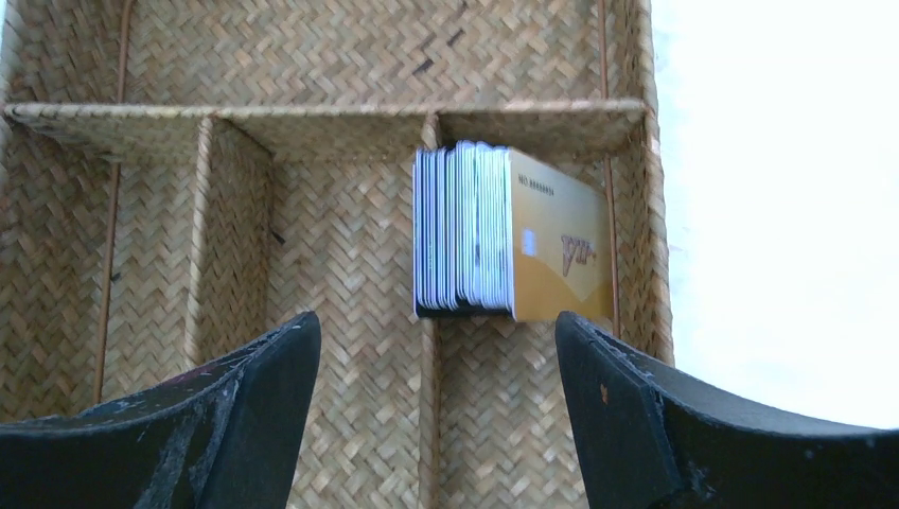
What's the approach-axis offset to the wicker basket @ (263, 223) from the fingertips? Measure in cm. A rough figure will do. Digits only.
7
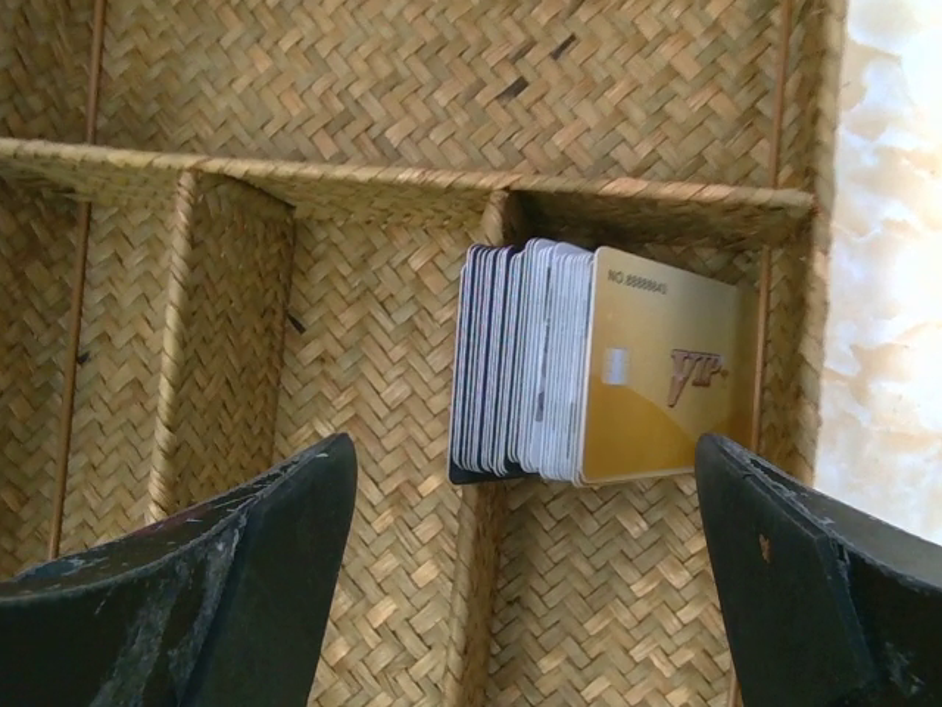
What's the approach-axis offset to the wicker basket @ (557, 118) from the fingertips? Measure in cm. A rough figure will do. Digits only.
12
